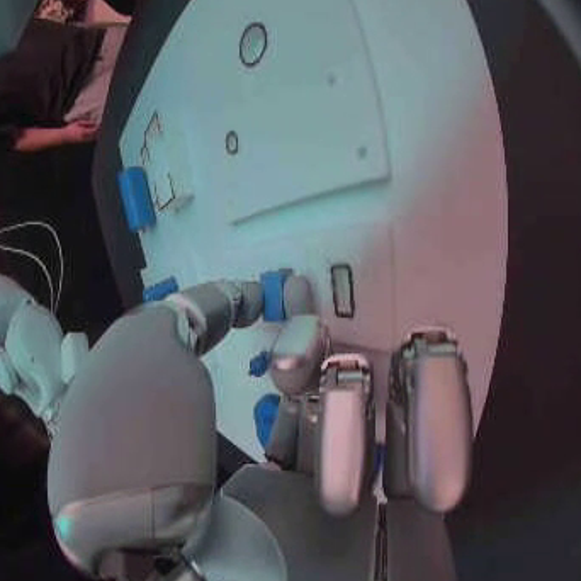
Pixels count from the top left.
| spatial distance the spot at <388, 138> to the spot at <405, 233> (centimetres) | 4 |
| the spot at <257, 77> ↔ the spot at <269, 228> distance (centimetres) | 8 |
| the spot at <257, 77> or the spot at <388, 138> farther away | spot at <257, 77> |
| direct distance the spot at <398, 206>–the spot at <377, 250> (centimetres) | 2 |
